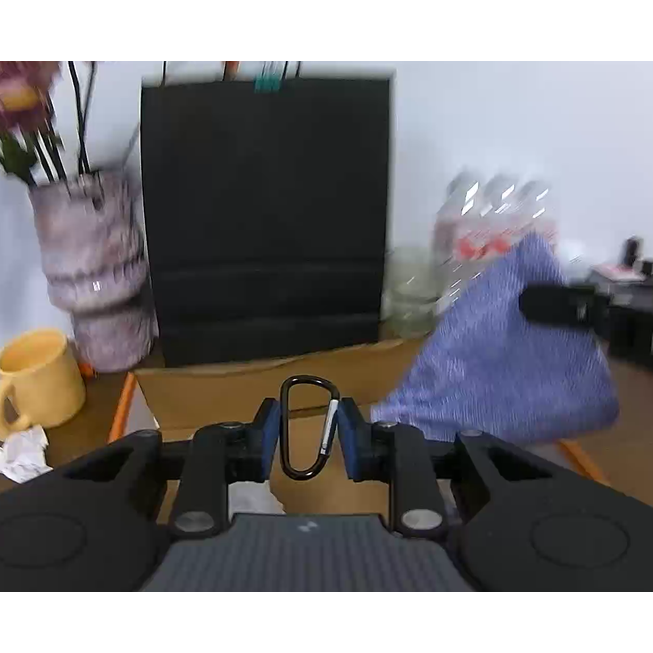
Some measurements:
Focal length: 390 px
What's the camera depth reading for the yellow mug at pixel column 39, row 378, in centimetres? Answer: 31.2 centimeters
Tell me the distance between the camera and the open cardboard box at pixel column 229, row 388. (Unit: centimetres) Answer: 34.9 centimeters
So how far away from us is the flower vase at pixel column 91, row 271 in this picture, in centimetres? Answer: 35.5 centimeters
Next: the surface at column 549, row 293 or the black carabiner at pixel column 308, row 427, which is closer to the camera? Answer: the surface at column 549, row 293
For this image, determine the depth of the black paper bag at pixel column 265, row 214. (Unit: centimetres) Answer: 37.4 centimeters
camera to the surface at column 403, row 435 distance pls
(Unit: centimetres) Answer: 9.7 centimeters
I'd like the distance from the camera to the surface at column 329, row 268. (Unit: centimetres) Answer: 41.0 centimeters
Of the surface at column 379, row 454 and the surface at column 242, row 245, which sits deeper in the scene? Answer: the surface at column 242, row 245
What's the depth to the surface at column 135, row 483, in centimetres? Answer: 6.9 centimeters
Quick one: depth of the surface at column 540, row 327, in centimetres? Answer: 15.3 centimeters
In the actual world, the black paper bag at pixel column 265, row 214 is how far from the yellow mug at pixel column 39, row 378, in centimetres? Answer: 28.9 centimeters
